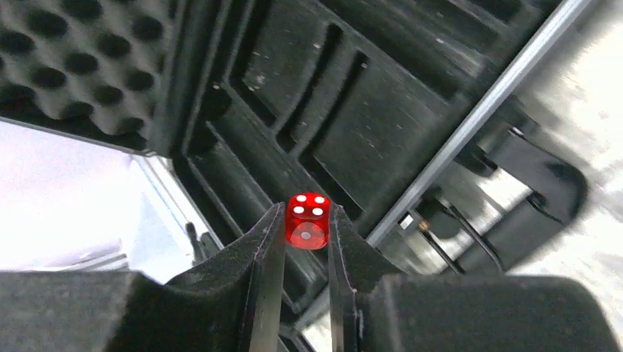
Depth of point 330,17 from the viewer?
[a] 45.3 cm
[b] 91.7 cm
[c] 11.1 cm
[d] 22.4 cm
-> d
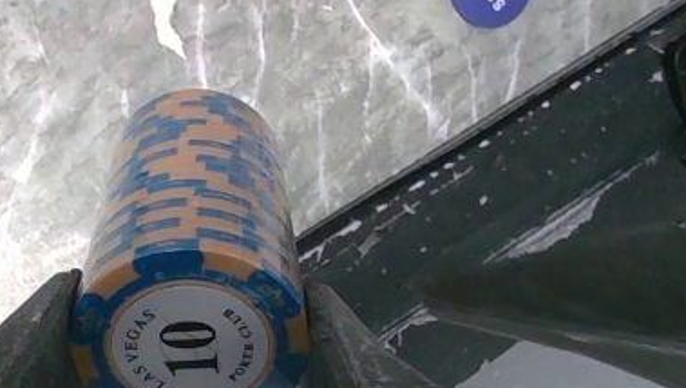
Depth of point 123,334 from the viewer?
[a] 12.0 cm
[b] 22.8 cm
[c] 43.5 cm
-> a
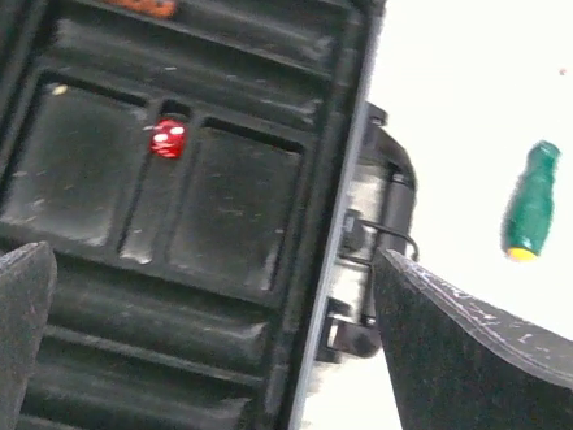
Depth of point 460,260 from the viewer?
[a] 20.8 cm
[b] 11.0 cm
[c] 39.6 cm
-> c
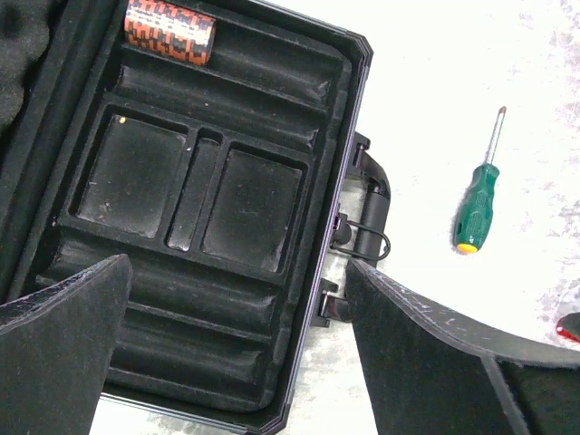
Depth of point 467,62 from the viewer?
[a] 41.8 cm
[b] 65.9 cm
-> a
